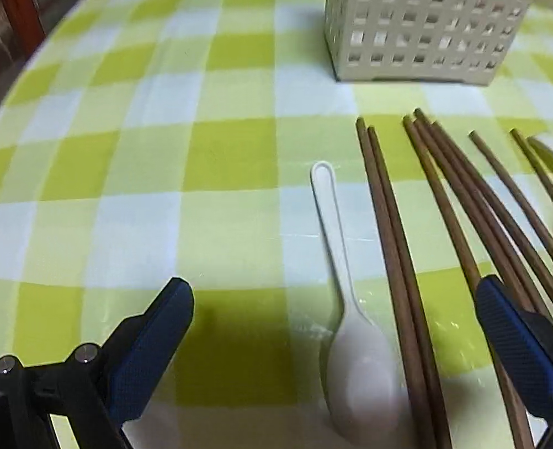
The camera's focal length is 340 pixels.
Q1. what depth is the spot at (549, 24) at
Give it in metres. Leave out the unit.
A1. 0.316

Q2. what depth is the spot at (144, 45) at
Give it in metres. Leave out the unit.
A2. 0.277

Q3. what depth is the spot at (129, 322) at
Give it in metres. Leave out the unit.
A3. 0.089

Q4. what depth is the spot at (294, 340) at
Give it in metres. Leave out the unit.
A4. 0.153

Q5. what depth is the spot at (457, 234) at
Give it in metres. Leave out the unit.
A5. 0.169

